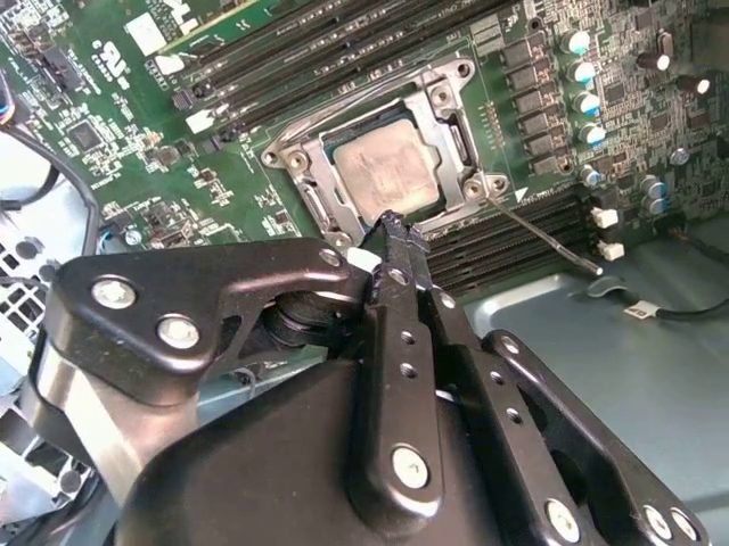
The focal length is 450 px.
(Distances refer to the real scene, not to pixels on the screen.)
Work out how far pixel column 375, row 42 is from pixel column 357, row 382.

15.4 cm

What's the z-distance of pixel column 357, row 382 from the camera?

8.2 cm

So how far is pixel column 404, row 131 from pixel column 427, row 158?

1.7 cm

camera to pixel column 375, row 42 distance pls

18.5 cm

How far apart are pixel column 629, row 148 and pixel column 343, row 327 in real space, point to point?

17.6 cm

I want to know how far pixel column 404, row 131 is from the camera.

19.7 cm

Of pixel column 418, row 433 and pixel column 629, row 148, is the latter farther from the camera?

yep

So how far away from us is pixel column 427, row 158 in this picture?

20.5 cm

